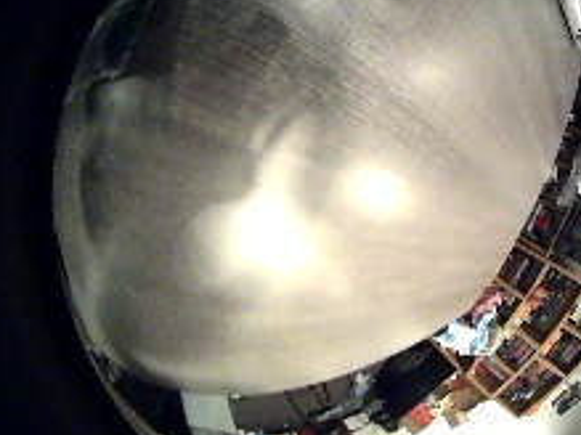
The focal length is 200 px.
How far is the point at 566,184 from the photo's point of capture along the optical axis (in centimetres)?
50.7

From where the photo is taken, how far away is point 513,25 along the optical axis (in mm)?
52

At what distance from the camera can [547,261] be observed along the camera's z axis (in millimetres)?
594

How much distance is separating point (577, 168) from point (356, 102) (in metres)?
2.242

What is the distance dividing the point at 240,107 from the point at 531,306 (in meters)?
2.015

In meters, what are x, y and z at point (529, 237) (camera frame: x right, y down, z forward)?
(1.839, 0.252, 0.802)

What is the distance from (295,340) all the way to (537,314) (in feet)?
6.950

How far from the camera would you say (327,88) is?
10.0 cm

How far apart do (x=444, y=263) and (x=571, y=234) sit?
173.9 centimetres

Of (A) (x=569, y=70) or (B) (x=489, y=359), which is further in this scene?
(B) (x=489, y=359)

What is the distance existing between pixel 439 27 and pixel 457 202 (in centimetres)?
16.7

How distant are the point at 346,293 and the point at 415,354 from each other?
1.998 metres

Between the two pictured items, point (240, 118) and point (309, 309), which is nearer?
point (240, 118)

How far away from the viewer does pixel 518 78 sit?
8.0 centimetres

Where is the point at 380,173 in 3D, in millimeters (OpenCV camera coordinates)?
(60, -31, 127)

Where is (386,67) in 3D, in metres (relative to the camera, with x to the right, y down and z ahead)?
(0.046, -0.092, 0.093)

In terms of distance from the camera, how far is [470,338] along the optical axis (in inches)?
29.22

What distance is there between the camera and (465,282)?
237mm

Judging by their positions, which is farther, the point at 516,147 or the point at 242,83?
the point at 516,147

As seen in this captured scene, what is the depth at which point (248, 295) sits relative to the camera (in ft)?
0.525

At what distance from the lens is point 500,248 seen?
0.729ft
